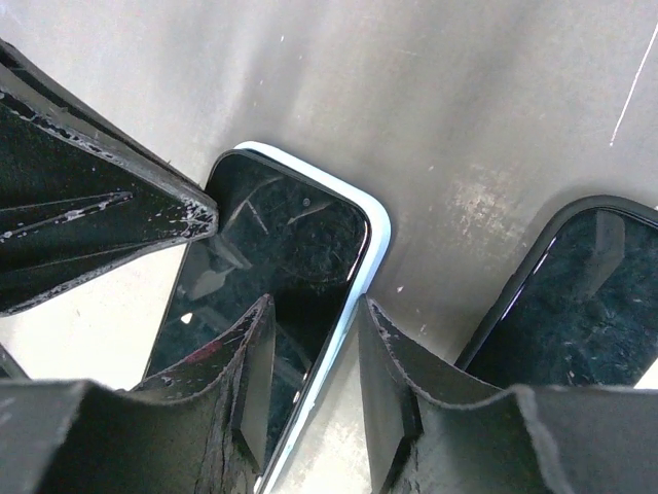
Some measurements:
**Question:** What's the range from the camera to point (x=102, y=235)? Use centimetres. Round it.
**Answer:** 13 centimetres

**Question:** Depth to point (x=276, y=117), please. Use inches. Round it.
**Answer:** 6 inches

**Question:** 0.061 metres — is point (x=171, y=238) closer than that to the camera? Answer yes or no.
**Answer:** no

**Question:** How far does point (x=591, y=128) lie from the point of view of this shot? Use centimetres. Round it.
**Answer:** 12 centimetres

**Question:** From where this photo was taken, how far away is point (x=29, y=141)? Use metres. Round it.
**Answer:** 0.10 metres

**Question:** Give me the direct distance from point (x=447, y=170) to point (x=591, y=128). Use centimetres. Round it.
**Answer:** 4 centimetres

